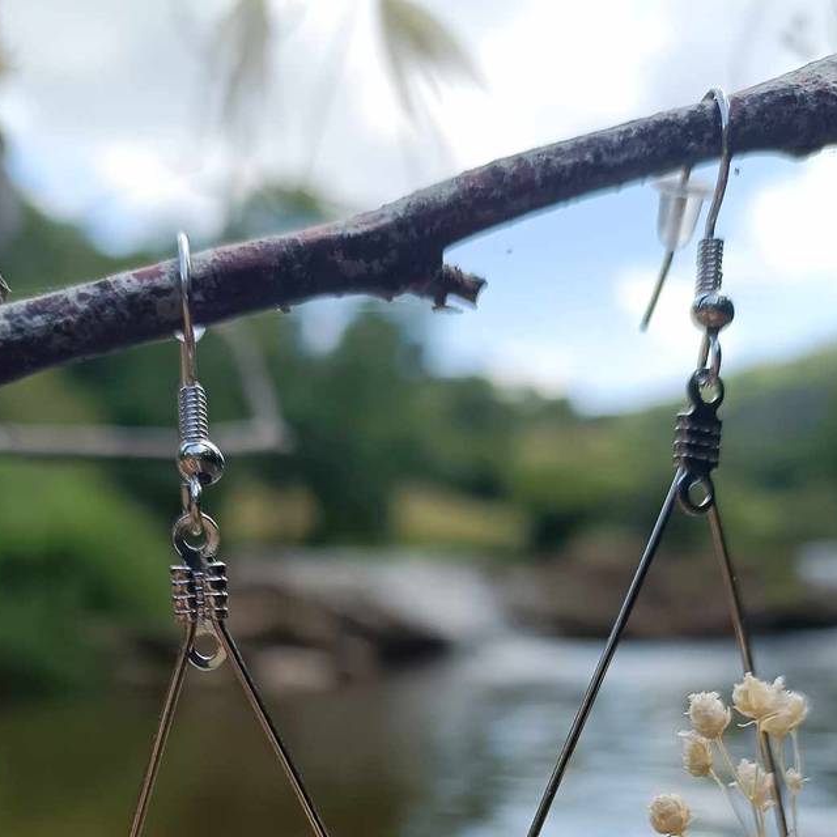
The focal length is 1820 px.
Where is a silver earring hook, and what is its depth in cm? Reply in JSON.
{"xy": [687, 205], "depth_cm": 13.7}
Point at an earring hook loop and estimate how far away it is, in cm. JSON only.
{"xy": [186, 310], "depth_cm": 10.8}
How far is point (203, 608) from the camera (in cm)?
11.3
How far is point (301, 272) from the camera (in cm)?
10.9
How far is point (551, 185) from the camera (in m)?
0.111
